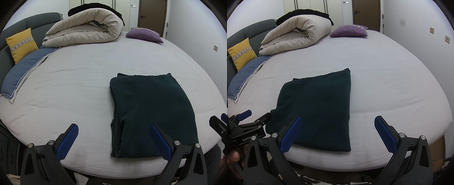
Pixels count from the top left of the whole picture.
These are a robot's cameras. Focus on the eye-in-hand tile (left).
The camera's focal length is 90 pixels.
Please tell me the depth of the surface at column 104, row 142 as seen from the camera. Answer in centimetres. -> The depth is 17.7cm.
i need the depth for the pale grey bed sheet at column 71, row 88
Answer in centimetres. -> 28.6cm or so.
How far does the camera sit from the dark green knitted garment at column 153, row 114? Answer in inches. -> It's roughly 7.1in from the lens.
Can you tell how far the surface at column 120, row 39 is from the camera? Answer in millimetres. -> Estimated at 688mm.
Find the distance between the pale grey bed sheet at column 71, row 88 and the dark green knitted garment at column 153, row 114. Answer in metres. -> approx 0.271m
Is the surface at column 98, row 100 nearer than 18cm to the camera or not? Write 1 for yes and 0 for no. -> 0
